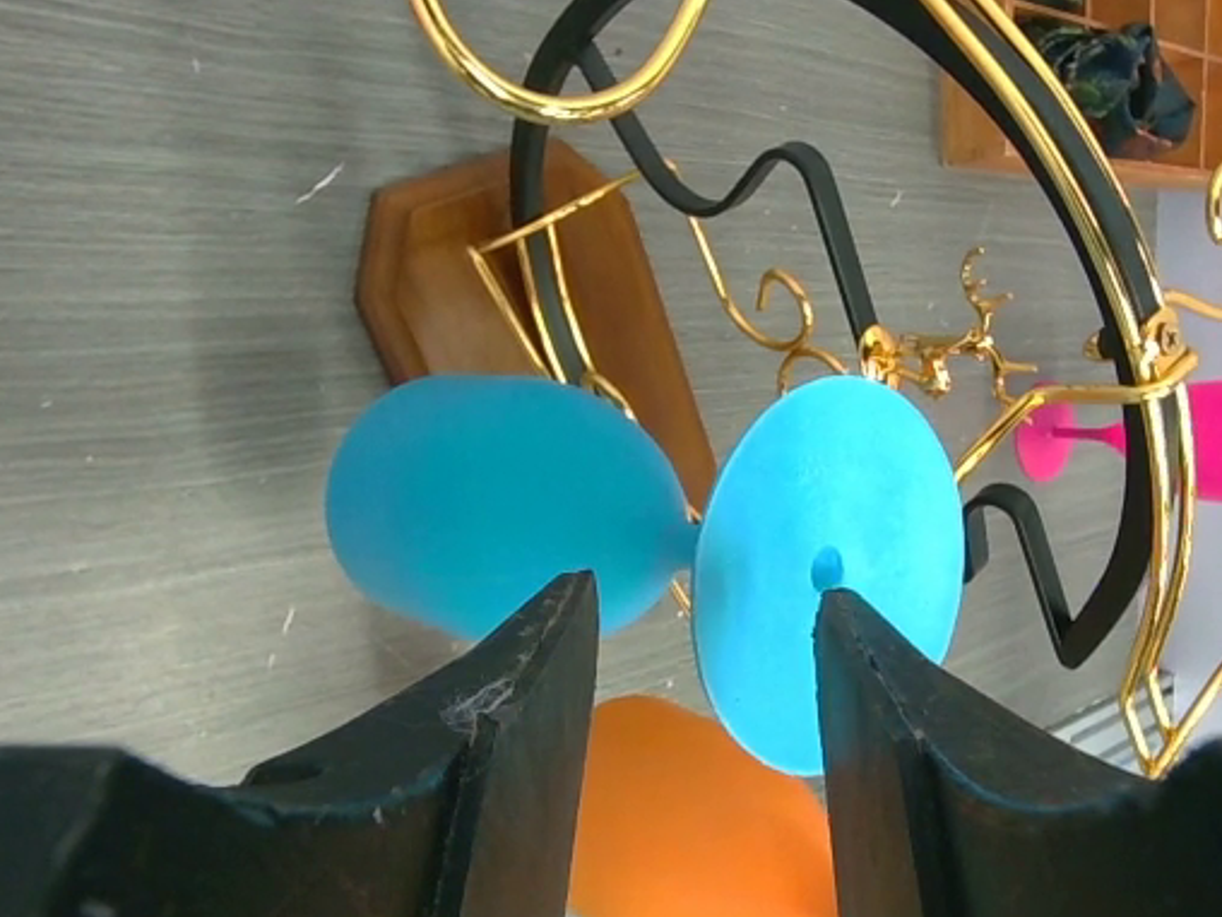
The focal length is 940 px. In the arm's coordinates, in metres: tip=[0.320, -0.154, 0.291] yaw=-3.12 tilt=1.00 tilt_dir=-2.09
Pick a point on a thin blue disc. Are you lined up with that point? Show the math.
Thin blue disc: pixel (838, 492)
Where the gripper would land if it went straight down: (418, 523)
Gap right in the image ≈ 0.038 m
Gap up in the image ≈ 0.014 m
Image right, in the arm's axes = (cos(yaw), sin(yaw)) = (cos(-3.12), sin(-3.12)) = (-1.000, -0.022)
Image up, in the arm's axes = (-sin(yaw), cos(yaw)) = (0.022, -1.000)
Move = gap right × image right + gap up × image up = 0.038 × (-1.000, -0.022) + 0.014 × (0.022, -1.000) = (-0.038, -0.015) m
Target = tip + move = (0.320, -0.154) + (-0.038, -0.015) = (0.282, -0.169) m
Length of the move = √((-0.038)² + (-0.015)²) = 0.041 m
Lined up (within 0.02 m)? 0.041 ≥ 0.02, so no
